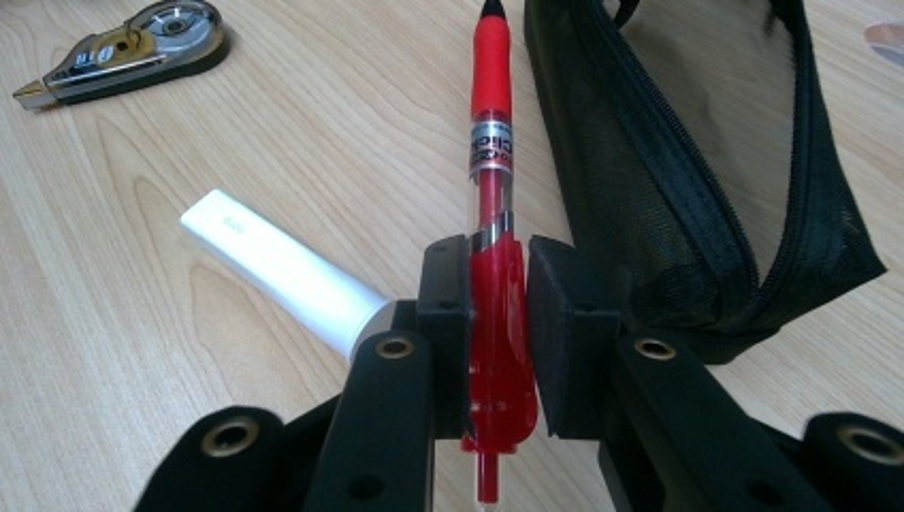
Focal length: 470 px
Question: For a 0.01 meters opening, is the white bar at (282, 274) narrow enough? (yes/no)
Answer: No.

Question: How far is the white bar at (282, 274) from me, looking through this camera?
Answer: 16.1 centimeters.

